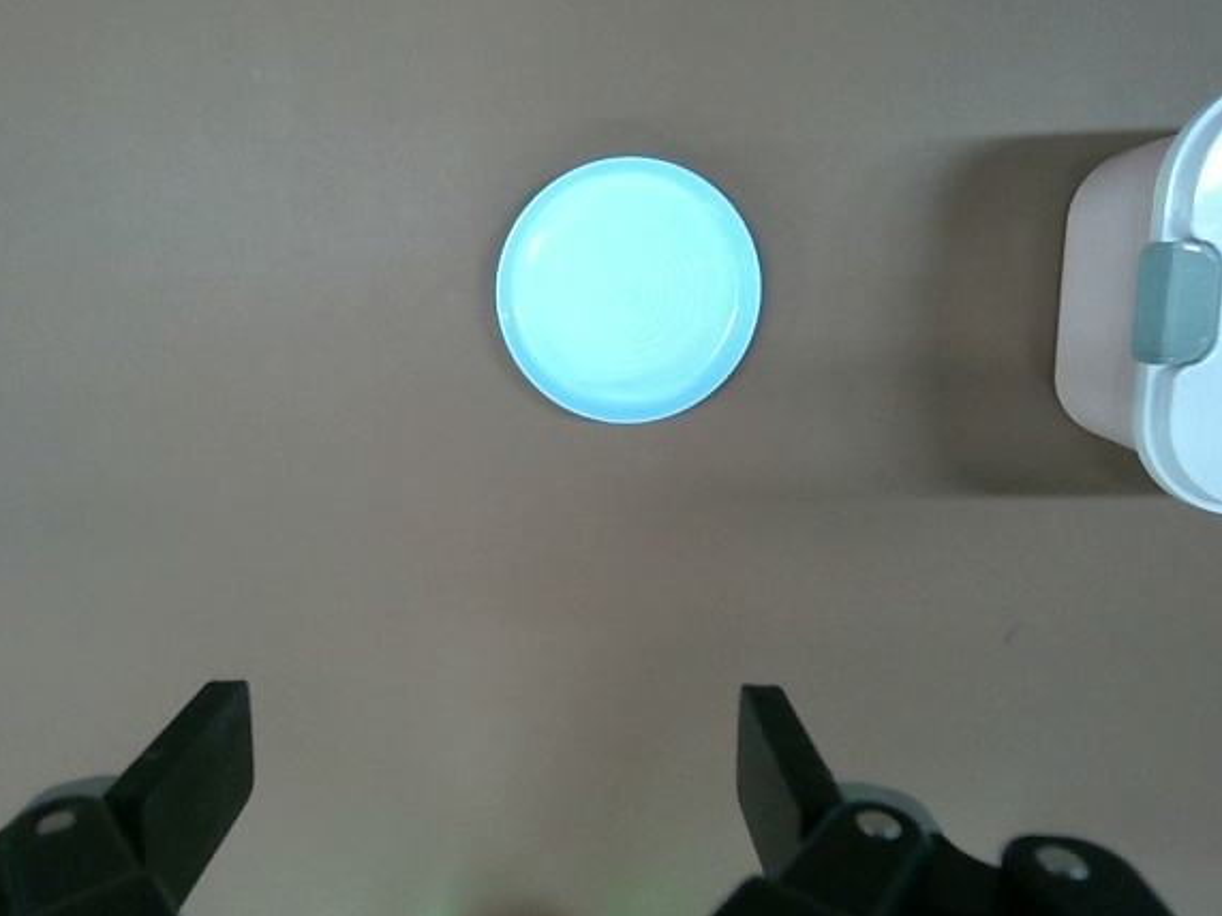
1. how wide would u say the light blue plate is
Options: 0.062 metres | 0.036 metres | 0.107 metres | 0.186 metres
0.186 metres
